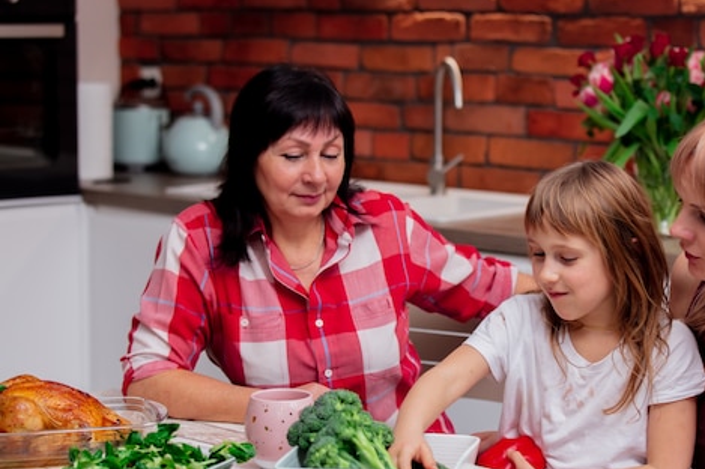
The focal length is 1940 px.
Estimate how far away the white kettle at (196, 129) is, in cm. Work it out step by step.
Endpoints: (196, 84), (196, 175)
Real size ≈ 24.7 cm
Size in pixels = 175 - 84 = 91 px
Depth = focal length × real size / size in pixels = 1940 × 24.7 / 91 = 526.6 cm
